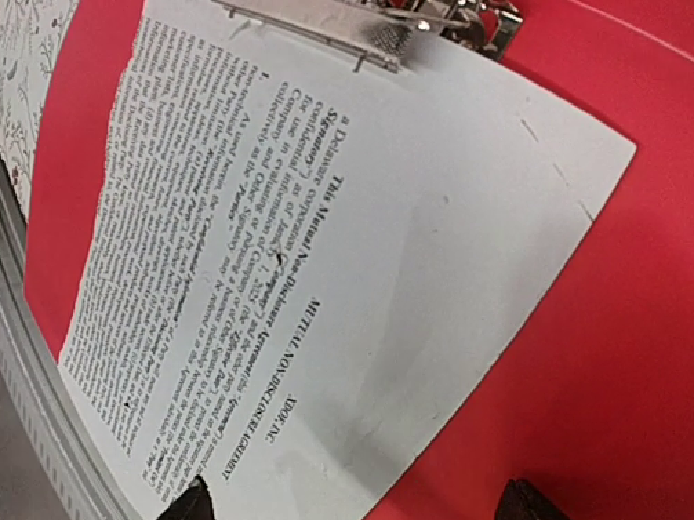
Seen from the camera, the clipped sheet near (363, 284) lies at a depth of 10.9 centimeters.
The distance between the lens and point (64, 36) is 21.2 centimeters.
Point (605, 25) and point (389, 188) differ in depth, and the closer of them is point (605, 25).
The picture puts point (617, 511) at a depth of 7.9 centimeters.
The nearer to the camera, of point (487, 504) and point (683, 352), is point (683, 352).
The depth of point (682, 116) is 7.0 centimeters.
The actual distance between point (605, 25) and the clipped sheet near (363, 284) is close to 7.8 centimeters.
